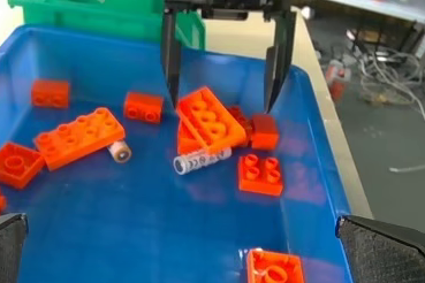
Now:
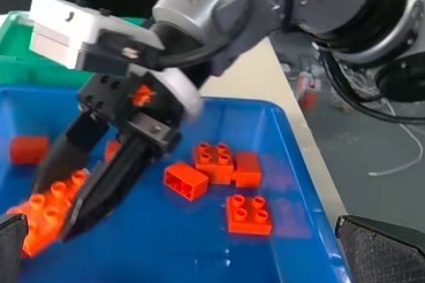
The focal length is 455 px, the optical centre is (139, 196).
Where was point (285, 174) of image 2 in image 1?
[302, 139]
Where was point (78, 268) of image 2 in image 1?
[88, 206]
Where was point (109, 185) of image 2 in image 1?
moved
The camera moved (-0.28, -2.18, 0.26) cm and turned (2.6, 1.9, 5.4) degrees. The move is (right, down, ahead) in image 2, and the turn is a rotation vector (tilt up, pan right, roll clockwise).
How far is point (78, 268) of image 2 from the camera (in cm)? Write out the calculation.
Same point in image 1: (88, 206)
Lens distortion: small
Corrected for the turn = (88, 206) rotated by (-2.6, -1.9, -5.4) degrees = (75, 232)
Parallax in y = 232 − 268 = -36 px
Pixels from centre = 232 − 196 = 36 px
Depth = (focal length × move down − pixels from centre × move ahead) ÷ parallax = (455 × (-2.18) − 36 × 0.26) ÷ (-36) = (-991.9 − 9.36) ÷ (-36) = -1001.26 ÷ (-36) = 27.8 cm
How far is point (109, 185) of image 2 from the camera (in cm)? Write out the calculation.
Same point in image 1: it moved, so can't triangulate
Depth by eye ≈ 25.1 cm
